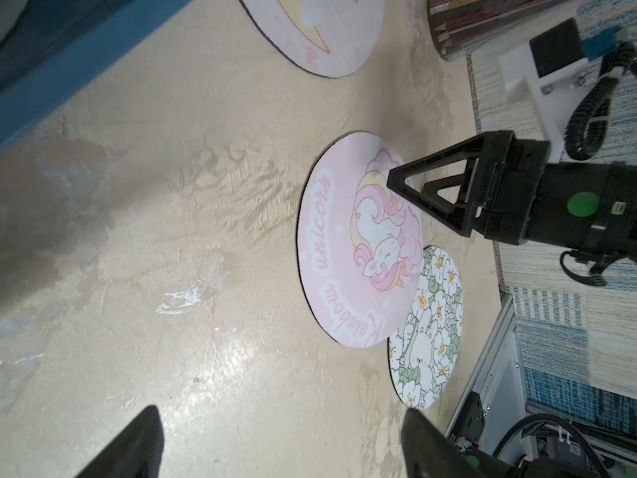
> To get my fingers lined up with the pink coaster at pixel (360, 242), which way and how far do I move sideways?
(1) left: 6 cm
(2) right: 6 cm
2
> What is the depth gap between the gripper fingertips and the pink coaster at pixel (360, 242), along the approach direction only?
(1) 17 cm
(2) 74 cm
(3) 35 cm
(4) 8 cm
1
